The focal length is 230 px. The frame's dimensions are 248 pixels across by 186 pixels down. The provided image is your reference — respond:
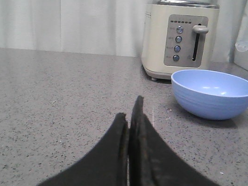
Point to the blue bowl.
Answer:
[213, 93]

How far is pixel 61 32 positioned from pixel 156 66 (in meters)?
0.387

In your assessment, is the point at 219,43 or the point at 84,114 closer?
the point at 84,114

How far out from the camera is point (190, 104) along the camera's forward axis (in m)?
0.345

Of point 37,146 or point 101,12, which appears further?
point 101,12

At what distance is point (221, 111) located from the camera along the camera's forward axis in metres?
0.330

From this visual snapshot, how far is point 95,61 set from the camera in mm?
680

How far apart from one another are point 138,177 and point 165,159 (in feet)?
0.035

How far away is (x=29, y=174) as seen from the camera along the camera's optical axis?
24.2 centimetres

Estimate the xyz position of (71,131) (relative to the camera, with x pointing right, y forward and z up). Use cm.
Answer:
(-7.0, 31.8, -5.2)

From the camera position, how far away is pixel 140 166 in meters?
0.074

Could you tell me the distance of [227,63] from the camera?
748 mm

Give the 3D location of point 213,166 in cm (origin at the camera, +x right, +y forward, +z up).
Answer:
(10.1, 26.4, -8.3)

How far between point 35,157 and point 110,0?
571 millimetres

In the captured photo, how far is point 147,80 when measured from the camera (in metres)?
0.536

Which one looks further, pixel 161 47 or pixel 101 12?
pixel 101 12

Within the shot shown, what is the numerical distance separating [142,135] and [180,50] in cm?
42.6

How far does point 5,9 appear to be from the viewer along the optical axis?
722 mm
